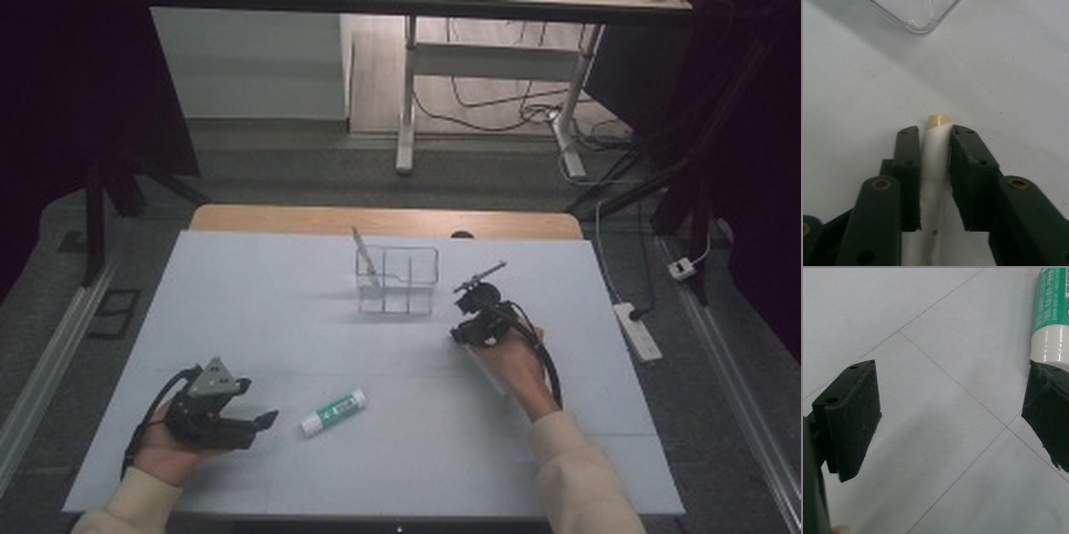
the depth at the white pen at <934, 152> in cm?
Answer:
approximately 9.1 centimeters
How far apart, point to point, are the white pen at <934, 152> and point <905, 183> in cm?
Answer:
approximately 2.1 centimeters
Could you estimate how far point <832, 193> is from the camera in cm?
Answer:
approximately 10.6 centimeters
Please report the distance between the lens and point <993, 46>. (Unit: cm)
Answer:
approximately 12.5 centimeters
Point <819, 22> closer than point <864, 203>? True or false?
Answer:
false
What's the range from the camera to point <905, 183> in cm?
Answer:
approximately 7.3 centimeters
From this vantage point, how far off is point <912, 222> in cm?
Answer:
approximately 7.5 centimeters
Work out how far point <1063, 46> is from the camera's viewpoint. (Unit: cm)
Answer:
approximately 12.8 centimeters
